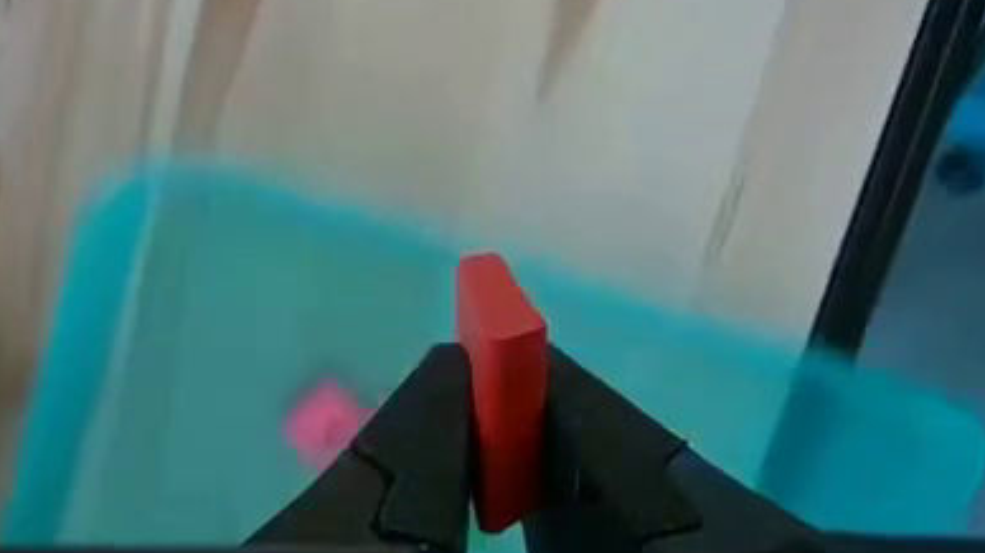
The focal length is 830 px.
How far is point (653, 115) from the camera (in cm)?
27.6
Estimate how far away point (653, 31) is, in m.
0.27
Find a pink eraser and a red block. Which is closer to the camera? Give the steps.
Pink eraser: pixel (326, 422), depth ≈ 27.7 cm
Red block: pixel (501, 323), depth ≈ 9.1 cm
Comparison: 9.1 < 27.7
Closer to the camera: red block
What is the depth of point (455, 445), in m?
0.07
